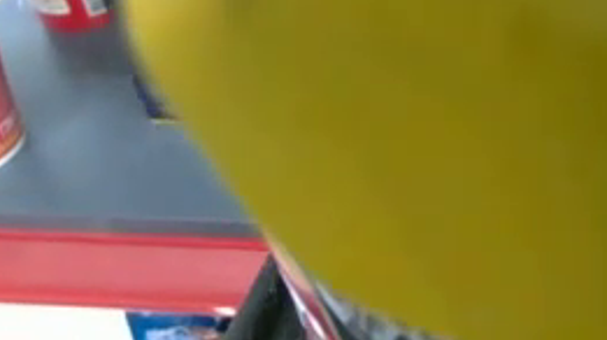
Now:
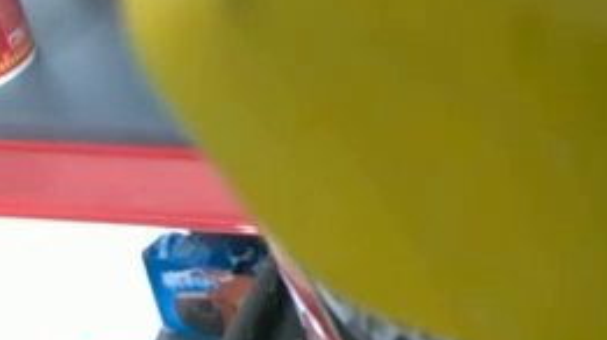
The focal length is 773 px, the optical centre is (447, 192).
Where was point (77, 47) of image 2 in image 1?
[67, 131]
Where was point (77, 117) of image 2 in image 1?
[67, 205]
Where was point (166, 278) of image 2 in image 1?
[150, 336]
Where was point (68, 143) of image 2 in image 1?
[59, 231]
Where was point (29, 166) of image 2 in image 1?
[20, 254]
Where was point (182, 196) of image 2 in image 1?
[170, 281]
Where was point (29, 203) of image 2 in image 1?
[20, 289]
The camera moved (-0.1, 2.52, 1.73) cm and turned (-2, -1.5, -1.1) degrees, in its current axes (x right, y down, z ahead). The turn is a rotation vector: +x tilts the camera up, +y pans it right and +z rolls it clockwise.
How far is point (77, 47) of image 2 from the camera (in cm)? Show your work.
Same point in image 1: (67, 131)
Lens distortion: small
Without the rotation = (67, 131) rotated by (2, 1.5, 1.1) degrees = (92, 98)
Parallax in y = 98 − 47 = 51 px
Pixels from centre = 98 − 192 = -94 px
Depth = (focal length × move down − pixels from centre × move ahead) / parallax = (773 × 2.52 − (-94) × 1.73) / 51 = (1947.96 − (-162.62)) / 51 = 2110.58 / 51 = 41.4 cm
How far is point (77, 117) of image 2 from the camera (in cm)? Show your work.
Same point in image 1: (67, 205)
Lens distortion: small
Without the rotation = (67, 205) rotated by (2, 1.5, 1.1) degrees = (92, 171)
Parallax in y = 171 − 117 = 54 px
Pixels from centre = 171 − 192 = -21 px
Depth = (focal length × move down − pixels from centre × move ahead) / parallax = (773 × 2.52 − (-21) × 1.73) / 54 = (1947.96 − (-36.33)) / 54 = 1984.29 / 54 = 36.7 cm
